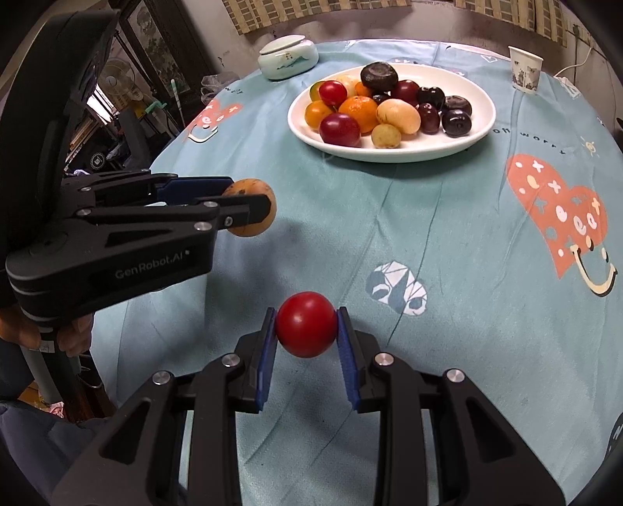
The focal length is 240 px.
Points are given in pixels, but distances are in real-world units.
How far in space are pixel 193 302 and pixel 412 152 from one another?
0.754ft

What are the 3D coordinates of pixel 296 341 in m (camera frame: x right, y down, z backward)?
(-0.005, 0.039, -0.103)

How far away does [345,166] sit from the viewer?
220 mm

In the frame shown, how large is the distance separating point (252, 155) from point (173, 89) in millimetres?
1597

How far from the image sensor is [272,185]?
24.6 centimetres

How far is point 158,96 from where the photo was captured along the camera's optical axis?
129.9 centimetres

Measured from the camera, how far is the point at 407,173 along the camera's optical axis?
198 millimetres

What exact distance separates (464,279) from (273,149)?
25.7 centimetres

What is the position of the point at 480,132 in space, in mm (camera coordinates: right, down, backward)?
(151, -107, -150)

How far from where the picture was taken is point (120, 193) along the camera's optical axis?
10.5 cm

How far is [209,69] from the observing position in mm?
1129

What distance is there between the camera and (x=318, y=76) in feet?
1.203

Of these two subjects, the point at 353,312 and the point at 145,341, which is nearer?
the point at 353,312

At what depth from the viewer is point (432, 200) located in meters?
0.178

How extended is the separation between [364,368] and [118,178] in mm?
164

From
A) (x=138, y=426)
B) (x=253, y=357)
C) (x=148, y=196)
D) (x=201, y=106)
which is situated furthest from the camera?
(x=201, y=106)

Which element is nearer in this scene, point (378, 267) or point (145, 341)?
point (378, 267)

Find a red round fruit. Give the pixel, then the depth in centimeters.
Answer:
(307, 330), 10.3 centimeters
